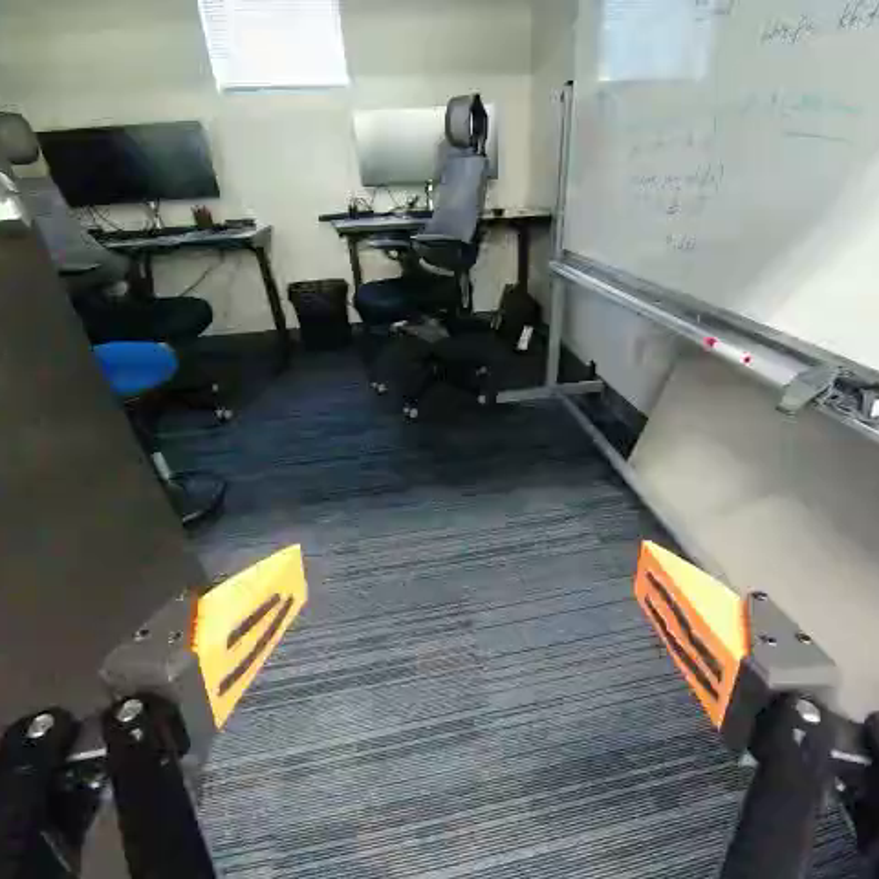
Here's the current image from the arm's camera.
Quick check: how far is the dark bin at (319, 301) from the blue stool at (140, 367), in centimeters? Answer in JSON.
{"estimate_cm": 170.3}
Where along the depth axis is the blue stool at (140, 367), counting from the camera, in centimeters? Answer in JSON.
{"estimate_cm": 123.5}
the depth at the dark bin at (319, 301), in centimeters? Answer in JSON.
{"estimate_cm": 277.1}
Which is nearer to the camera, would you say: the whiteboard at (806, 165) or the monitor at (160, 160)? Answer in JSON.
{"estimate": "whiteboard"}
